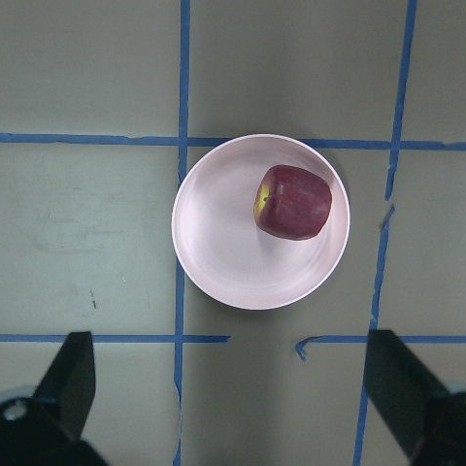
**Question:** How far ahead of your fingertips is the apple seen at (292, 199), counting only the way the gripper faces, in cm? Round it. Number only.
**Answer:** 29

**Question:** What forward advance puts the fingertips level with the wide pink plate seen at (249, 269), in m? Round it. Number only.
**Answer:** 0.36

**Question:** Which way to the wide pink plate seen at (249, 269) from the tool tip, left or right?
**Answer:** right

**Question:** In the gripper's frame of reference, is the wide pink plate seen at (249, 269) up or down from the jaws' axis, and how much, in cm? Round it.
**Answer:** down: 8

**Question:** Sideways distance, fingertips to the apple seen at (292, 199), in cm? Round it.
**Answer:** right: 8

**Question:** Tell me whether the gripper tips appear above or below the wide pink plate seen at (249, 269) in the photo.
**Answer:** below

